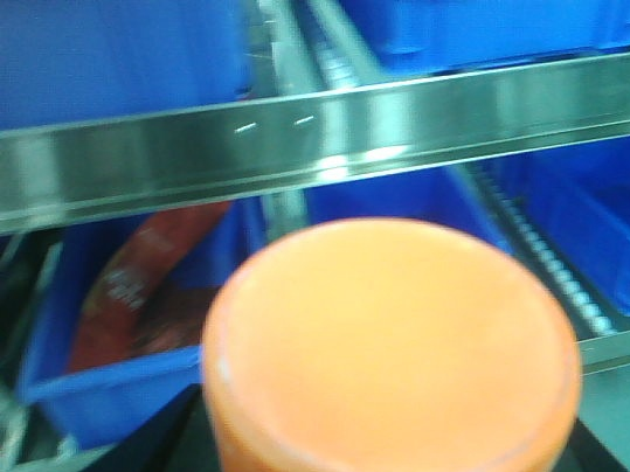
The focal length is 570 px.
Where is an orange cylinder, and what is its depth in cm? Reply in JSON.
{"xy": [393, 384], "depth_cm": 7.3}
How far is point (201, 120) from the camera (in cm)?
52.9
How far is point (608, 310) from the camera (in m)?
1.030
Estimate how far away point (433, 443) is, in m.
0.068
